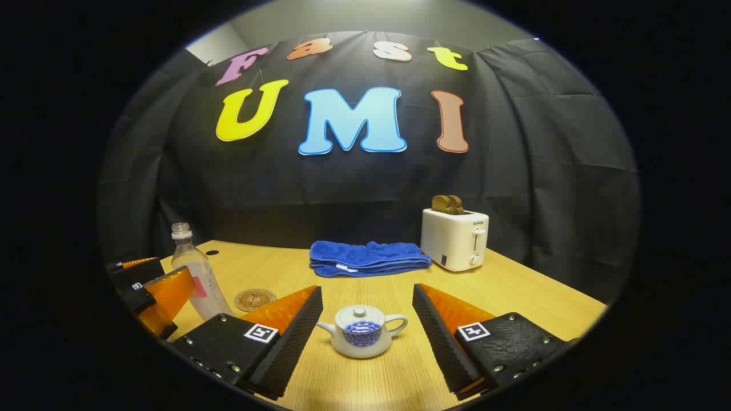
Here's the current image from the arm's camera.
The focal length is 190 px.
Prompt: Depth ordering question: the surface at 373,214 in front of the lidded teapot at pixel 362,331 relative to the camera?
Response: No.

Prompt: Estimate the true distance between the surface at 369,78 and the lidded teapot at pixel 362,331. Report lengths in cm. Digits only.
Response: 89.4

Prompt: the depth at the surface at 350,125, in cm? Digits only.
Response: 59.0

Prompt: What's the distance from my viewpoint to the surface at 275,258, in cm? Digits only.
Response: 52.1

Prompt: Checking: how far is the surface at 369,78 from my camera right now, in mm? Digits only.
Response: 583

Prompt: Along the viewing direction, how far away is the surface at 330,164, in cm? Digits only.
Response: 60.4

